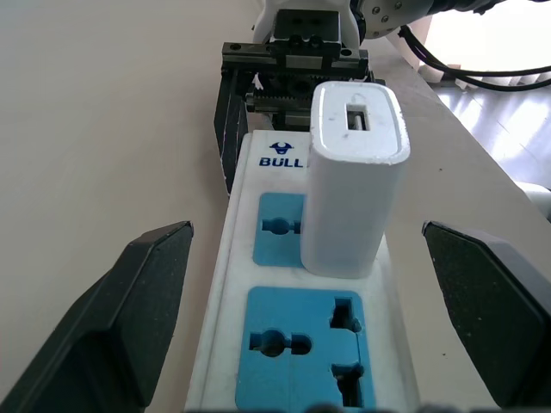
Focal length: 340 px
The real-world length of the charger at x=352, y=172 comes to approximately 0.061 meters.
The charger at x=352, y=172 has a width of 0.023 meters.
